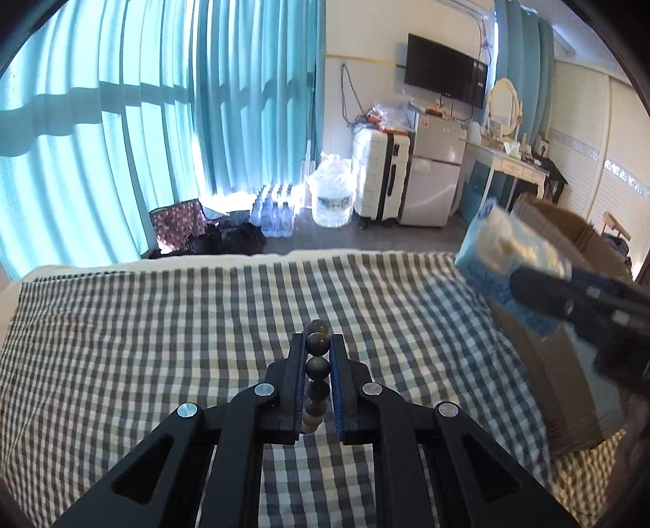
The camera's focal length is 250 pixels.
Checking point (422,245) against point (324,301), the one with less depth is point (324,301).
Checking point (497,323) against point (317,383), the one with less depth is point (317,383).
Checking point (340,141) against point (152,285), the one with less depth is point (152,285).
Measured from the camera, point (238,165) is 171.9 centimeters away.
The Euclidean distance from point (317,383) to point (340,141) measures 181.9 centimeters.
